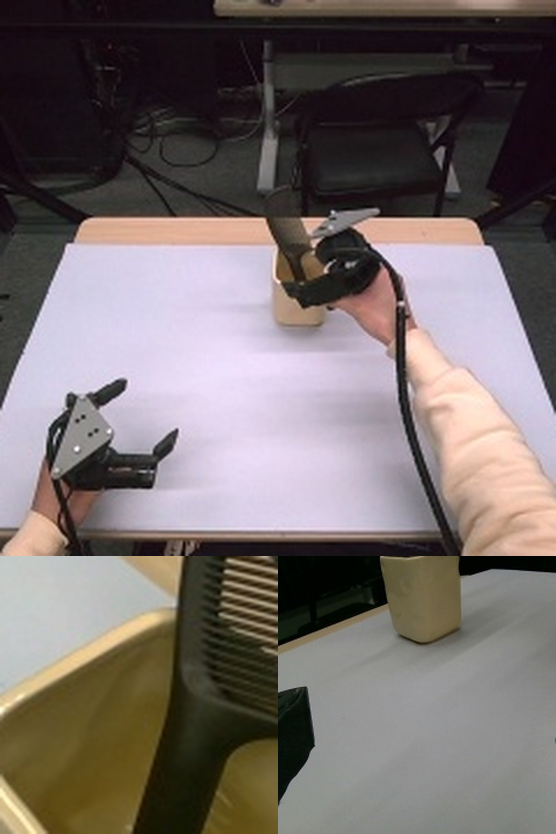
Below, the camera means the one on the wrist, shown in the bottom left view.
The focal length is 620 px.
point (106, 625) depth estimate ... 322 millimeters
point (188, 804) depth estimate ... 164 millimeters
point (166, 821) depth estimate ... 166 millimeters
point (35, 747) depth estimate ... 167 millimeters
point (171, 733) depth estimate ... 161 millimeters
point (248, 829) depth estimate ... 202 millimeters
